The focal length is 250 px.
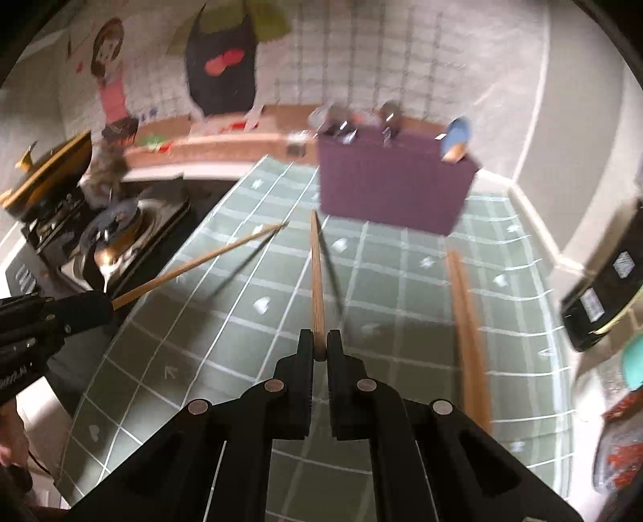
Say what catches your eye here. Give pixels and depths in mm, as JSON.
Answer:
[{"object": "purple holder box", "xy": [394, 189], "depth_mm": 261}]

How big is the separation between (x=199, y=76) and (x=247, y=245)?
14.78 inches

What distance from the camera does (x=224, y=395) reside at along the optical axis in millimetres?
162

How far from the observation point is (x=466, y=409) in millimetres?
148

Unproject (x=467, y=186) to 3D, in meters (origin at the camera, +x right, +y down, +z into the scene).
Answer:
(0.168, -0.097, 0.233)

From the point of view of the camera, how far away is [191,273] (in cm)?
24.2

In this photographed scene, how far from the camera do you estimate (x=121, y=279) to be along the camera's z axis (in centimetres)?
22.5

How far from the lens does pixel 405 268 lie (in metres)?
0.252

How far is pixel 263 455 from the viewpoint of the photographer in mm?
49

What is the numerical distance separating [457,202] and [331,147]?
0.159m

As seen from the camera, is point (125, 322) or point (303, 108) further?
point (303, 108)

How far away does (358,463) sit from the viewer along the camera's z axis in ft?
0.428

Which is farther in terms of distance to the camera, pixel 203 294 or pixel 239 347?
pixel 203 294

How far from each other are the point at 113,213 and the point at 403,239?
1.377ft

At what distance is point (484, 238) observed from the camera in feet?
0.947

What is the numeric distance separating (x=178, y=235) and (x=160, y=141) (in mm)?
362

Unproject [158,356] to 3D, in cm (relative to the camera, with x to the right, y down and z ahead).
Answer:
(-14.4, 7.5, 17.7)

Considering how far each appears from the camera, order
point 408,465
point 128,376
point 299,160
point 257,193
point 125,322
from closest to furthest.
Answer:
point 408,465, point 128,376, point 125,322, point 257,193, point 299,160
